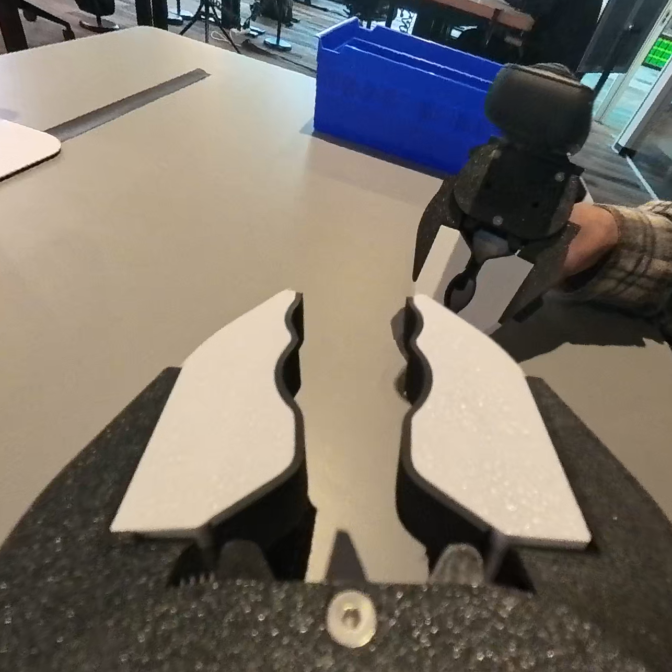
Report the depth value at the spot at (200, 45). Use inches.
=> 27.4in, roughly.
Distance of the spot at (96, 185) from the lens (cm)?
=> Approximately 35.5cm.
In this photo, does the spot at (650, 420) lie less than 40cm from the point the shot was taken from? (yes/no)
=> Yes.
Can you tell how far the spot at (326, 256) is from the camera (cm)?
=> About 35.2cm from the camera.
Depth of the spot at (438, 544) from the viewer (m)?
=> I'd say 0.072m.
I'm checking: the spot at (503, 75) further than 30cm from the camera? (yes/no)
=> No.
